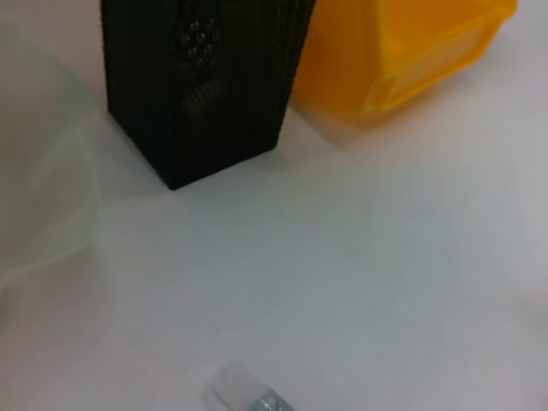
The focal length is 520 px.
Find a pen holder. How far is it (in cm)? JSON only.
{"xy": [206, 86], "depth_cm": 23.2}
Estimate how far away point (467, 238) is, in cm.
29.4
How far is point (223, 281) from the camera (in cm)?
24.8
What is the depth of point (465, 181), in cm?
32.4
